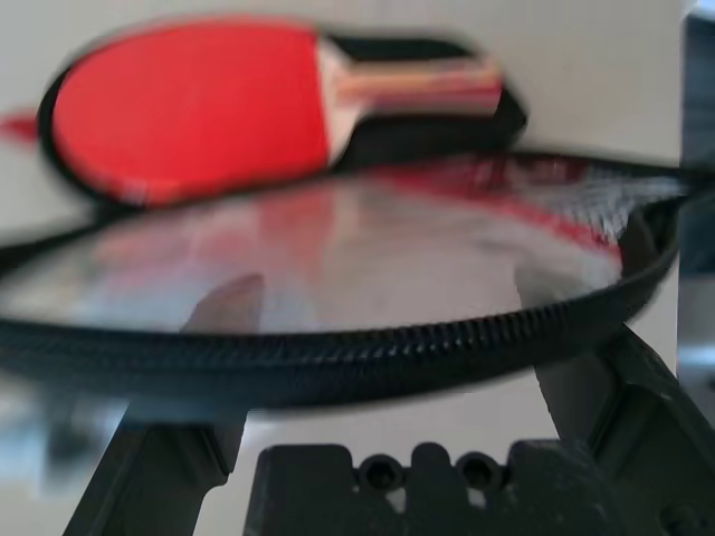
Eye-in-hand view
which of the spot at x=283, y=118 and the spot at x=603, y=356 does the camera see from farther away
Tell me briefly.
Answer: the spot at x=283, y=118
Depth difference? the spot at x=205, y=180 vs. the spot at x=572, y=432. In mm, please. No need to be exact. Tell me briefly.
Answer: 156 mm, approximately.
Tell me how far it is between the spot at x=283, y=118 and the spot at x=244, y=94. In mm, please. No need to be exact. Answer in a sentence.
Answer: It's about 31 mm.
Estimate the distance that separates the spot at x=603, y=356 and the spot at x=572, y=432. In mm, please. No need to be exact. Tell me briefly.
Answer: About 18 mm.
